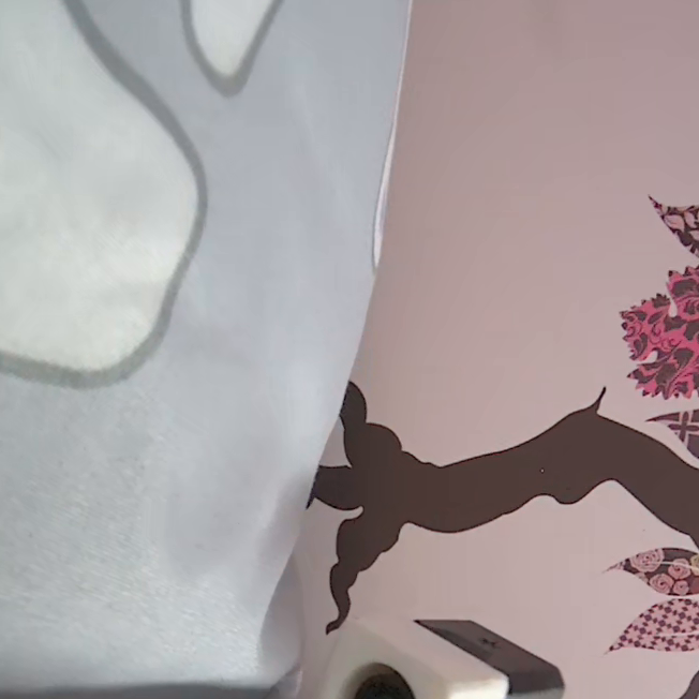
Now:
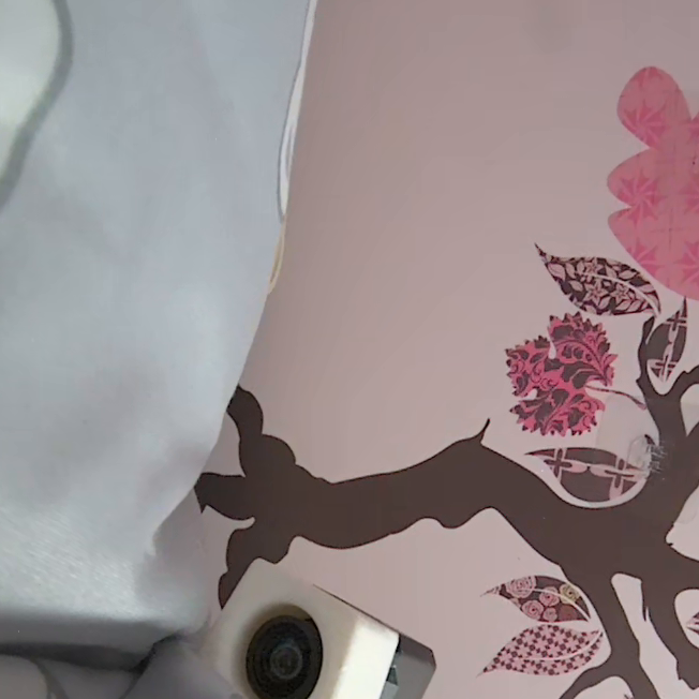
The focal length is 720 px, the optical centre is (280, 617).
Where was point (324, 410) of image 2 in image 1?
[430, 393]
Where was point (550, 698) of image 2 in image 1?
[684, 675]
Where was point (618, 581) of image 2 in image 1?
out of view
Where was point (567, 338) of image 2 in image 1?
[689, 293]
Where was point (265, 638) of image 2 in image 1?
moved
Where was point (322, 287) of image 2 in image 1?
[420, 268]
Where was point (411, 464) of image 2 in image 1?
[522, 441]
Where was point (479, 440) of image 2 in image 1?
[595, 409]
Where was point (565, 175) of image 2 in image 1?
[681, 117]
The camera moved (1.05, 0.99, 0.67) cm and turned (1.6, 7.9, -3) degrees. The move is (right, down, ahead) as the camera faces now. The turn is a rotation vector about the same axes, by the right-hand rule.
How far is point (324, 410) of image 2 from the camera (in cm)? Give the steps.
Same point in image 1: (430, 393)
Lens distortion: small, but non-square pixels can throw off triangulation
Depth ≈ 59.0 cm
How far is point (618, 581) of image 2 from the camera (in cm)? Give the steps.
Same point in image 1: out of view, so can't triangulate
Depth ≈ 53.8 cm
